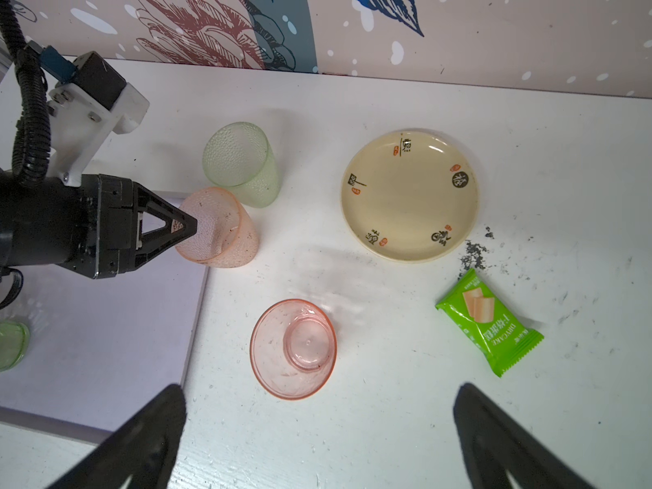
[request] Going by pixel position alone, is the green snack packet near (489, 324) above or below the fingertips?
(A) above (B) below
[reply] A
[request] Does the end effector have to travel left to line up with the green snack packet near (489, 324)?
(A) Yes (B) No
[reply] B
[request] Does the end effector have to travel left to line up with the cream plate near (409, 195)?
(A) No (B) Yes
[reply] A
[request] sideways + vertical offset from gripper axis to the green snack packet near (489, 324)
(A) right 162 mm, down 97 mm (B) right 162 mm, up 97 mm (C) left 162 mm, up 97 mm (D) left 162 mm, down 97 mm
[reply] A
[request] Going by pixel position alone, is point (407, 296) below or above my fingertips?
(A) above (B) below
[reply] A
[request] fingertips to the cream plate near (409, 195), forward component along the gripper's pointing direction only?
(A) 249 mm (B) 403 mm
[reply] A
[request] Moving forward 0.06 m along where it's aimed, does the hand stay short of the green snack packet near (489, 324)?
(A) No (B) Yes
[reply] B
